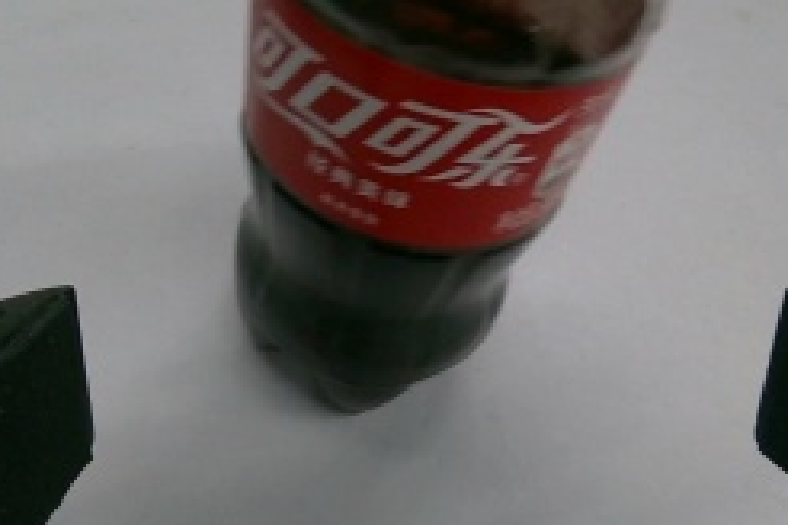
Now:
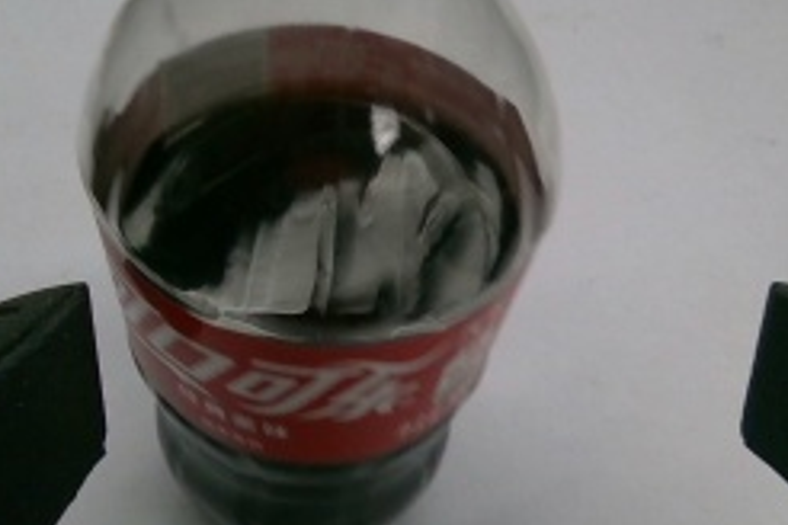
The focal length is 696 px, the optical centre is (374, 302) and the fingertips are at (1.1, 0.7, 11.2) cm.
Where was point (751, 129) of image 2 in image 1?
[771, 95]
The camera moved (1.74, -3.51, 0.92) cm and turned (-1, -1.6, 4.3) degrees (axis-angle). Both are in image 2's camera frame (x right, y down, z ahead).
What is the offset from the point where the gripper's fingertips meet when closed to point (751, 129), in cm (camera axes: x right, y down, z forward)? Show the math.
In image 1: (771, 95)
Lens distortion: small
Corrected for the turn = (771, 95) rotated by (1, 1.6, -4.3) degrees = (782, 48)
Shift in y = 48 - 129 = -81 px
Pixels from centre = 48 - 302 = -254 px
Depth = (focal length * move down - pixels from centre * move ahead) / shift = (696 * (-3.51) - (-254) * 0.92) / (-81) = (-2442.96 - (-233.68)) / (-81) = -2209.28 / (-81) = 27.3 cm
Right of the camera ≈ 14.9 cm
Down from the camera ≈ -6.9 cm
Offset = (right, down, depth) - fingertips = (14.9, -6.9, 27.3) - (1.1, 0.7, 11.2) = (13.8, -7.6, 16.1) cm
Would closing now pinch that exact spot? no
